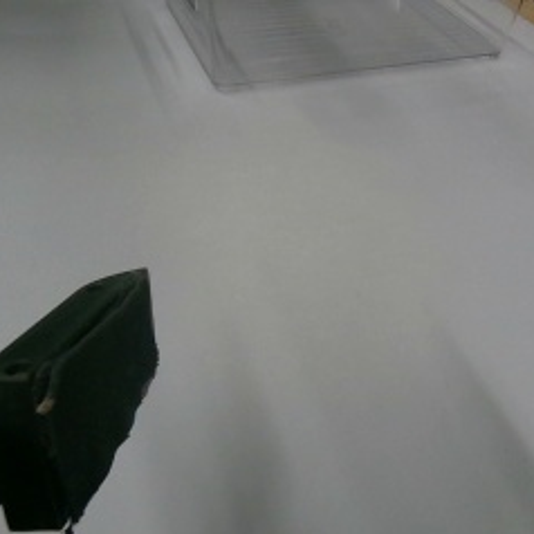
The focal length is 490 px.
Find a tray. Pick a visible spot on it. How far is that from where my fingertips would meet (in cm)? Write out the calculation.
Where the fingertips would meet: pixel (349, 306), depth ≈ 11.2 cm
Tray: pixel (330, 37), depth ≈ 39.7 cm
Forward = object depth - fingertip depth = 39.7 - 11.2 = 28.5 cm
Right of the fingertips ≈ 0.8 cm
Down from the fingertips ≈ -19.9 cm
Straight-line distance = sqrt(forward^2 + right^2 + down^2) = sqrt(28.5^2 + 0.8^2 + (-19.9)^2) = 34.8 cm
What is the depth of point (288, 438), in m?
0.18
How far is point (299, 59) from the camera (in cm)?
36.8
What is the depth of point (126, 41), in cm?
36.5
